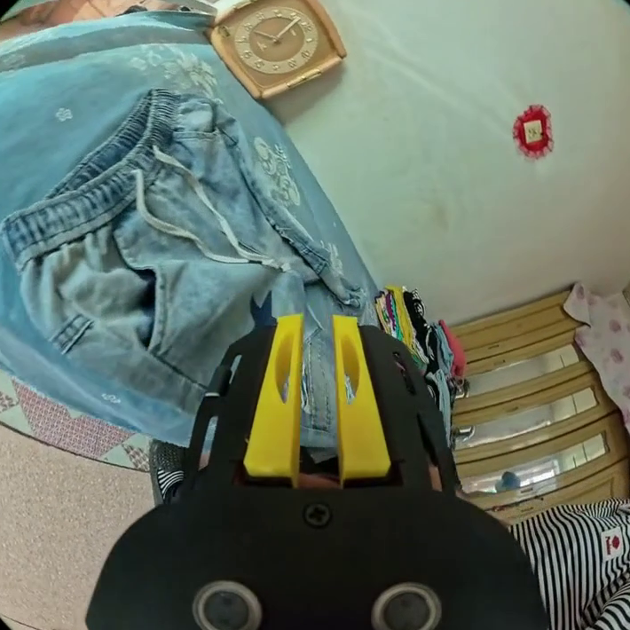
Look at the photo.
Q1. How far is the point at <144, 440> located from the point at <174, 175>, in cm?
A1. Looks like 80 cm.

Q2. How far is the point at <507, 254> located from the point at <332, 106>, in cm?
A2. Looks like 143 cm.

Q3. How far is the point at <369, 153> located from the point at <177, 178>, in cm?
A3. Looks like 98 cm.

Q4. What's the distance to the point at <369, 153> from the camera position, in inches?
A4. Depth: 39 in.

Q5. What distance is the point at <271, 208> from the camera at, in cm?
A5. Looks like 54 cm.

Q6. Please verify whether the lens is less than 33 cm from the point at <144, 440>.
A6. Nope.

